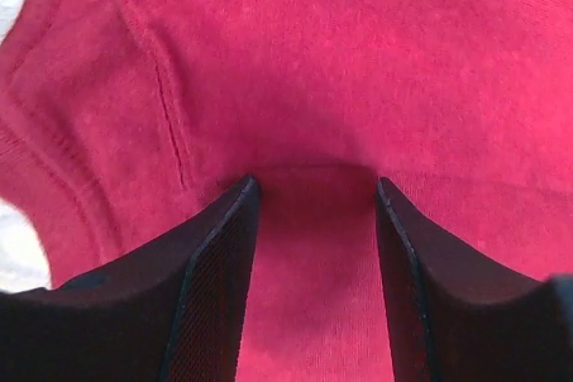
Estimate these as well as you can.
Under 3 centimetres from my fingertips to the red cloth at x=214, y=30?
Answer:
Nope.
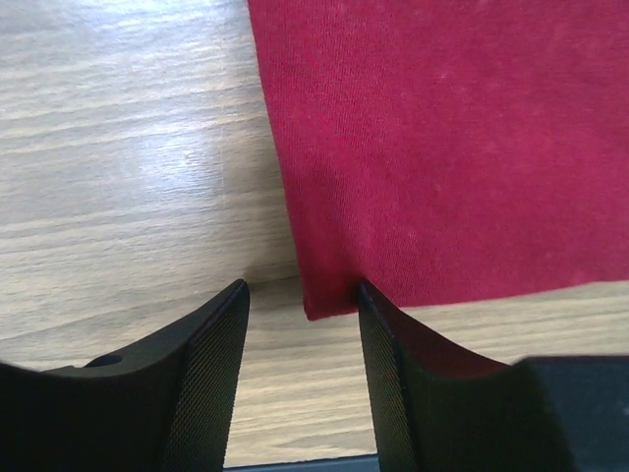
Under 6 centimetres from my fingertips to the red cloth at x=450, y=133?
Answer:
Nope.
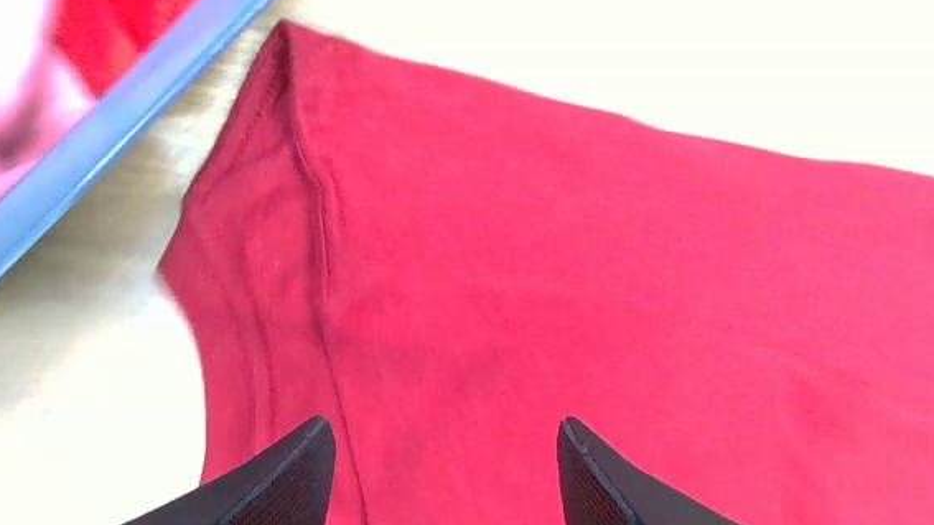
Under 8 centimetres from my fingertips to the red cloth at x=440, y=260?
Answer:
Nope.
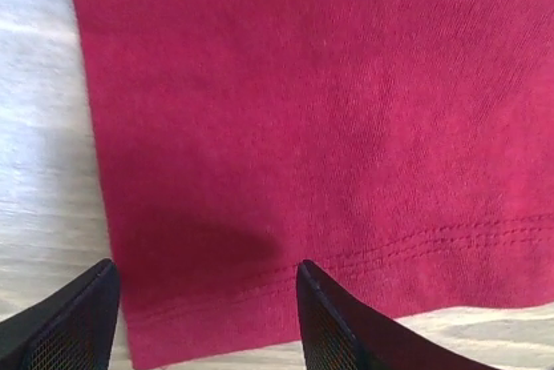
Under 10 centimetres from my fingertips to the red cloth at x=377, y=80?
Answer:
Yep.
